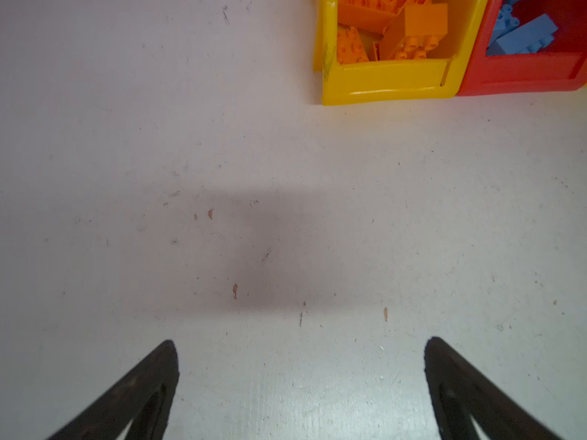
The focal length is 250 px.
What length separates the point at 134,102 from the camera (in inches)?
9.08

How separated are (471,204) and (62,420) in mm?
356

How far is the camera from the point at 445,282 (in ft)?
0.674

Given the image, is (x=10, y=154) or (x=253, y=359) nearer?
(x=253, y=359)

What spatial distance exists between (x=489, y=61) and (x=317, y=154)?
15.8cm

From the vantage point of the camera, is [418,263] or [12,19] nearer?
[418,263]

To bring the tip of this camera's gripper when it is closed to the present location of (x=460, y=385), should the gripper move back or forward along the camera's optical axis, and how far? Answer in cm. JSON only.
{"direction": "back", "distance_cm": 2.5}

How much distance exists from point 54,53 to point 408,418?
17.07 inches

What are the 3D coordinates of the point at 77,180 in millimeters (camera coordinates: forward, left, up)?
(213, 186, 32)

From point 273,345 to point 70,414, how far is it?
14.8 centimetres

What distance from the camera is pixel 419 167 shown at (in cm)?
22.6

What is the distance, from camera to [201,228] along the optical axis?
0.683ft

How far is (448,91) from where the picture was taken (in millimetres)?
211

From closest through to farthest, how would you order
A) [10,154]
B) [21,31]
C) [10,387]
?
[10,387] → [10,154] → [21,31]

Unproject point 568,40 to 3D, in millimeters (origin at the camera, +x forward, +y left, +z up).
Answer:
(218, -251, 154)

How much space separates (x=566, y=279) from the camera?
0.210 meters

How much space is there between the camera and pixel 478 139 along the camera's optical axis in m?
0.234

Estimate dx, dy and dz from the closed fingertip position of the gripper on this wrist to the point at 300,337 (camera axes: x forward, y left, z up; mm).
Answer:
(97, -4, -36)

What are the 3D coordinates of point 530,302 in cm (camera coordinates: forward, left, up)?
(20.5, -19.9, -6.5)

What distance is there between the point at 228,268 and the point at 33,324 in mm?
148

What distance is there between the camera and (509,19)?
0.762 feet

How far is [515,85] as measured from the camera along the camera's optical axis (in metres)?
0.213

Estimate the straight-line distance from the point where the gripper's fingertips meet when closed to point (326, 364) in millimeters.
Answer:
111

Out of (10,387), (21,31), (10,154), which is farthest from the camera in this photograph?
(21,31)

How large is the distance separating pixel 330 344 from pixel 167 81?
0.874 feet

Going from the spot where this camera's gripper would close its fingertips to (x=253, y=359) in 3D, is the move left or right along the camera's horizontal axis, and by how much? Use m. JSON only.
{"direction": "left", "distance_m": 0.032}

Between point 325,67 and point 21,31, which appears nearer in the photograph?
point 325,67
